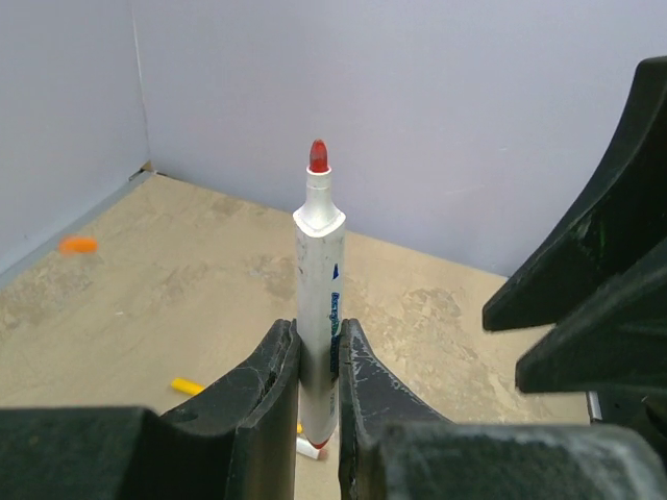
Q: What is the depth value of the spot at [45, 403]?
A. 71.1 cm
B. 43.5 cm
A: B
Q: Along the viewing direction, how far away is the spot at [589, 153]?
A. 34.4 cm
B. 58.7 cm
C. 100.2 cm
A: B
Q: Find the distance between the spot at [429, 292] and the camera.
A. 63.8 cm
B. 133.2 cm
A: A
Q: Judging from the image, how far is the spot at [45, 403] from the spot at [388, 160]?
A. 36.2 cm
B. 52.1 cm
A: B
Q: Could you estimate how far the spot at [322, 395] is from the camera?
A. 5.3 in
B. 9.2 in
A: A
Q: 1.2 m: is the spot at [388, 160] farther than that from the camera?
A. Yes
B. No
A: B
